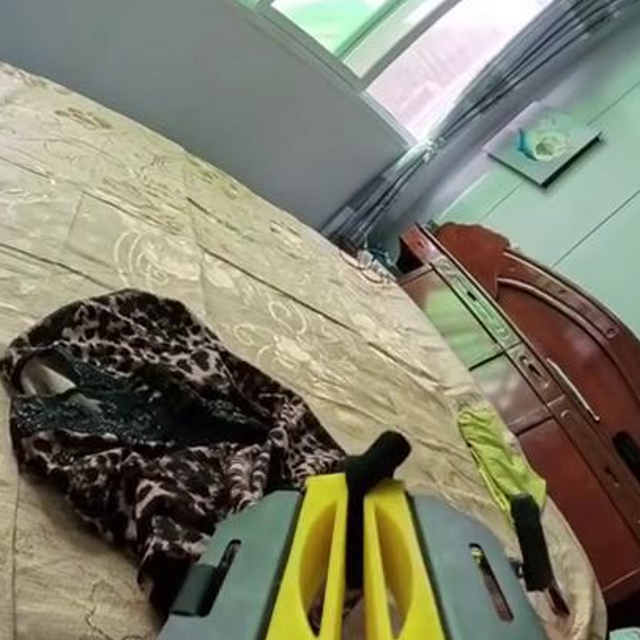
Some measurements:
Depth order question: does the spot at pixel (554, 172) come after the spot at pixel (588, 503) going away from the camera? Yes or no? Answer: yes
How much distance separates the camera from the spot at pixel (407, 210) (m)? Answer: 3.32
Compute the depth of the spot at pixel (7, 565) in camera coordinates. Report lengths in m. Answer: 0.28
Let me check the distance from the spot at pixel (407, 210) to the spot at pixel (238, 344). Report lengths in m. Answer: 2.71
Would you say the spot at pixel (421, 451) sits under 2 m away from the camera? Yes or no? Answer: yes
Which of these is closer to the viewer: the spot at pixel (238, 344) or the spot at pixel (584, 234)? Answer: spot at pixel (238, 344)
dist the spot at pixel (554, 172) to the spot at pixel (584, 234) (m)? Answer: 0.54
